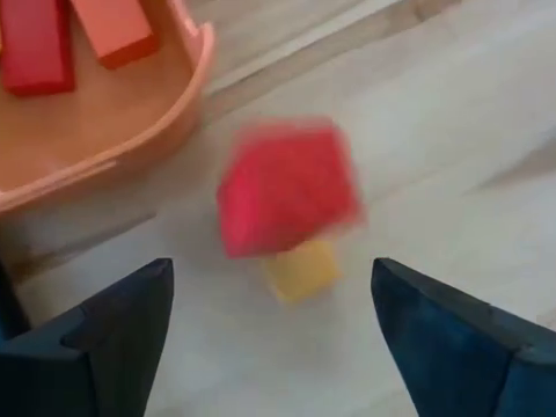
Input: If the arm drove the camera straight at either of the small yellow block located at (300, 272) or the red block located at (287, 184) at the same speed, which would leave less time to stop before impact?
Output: the red block
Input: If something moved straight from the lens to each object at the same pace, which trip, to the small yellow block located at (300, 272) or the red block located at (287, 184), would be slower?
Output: the small yellow block
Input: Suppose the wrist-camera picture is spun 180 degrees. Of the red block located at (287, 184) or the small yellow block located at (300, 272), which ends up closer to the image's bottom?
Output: the red block
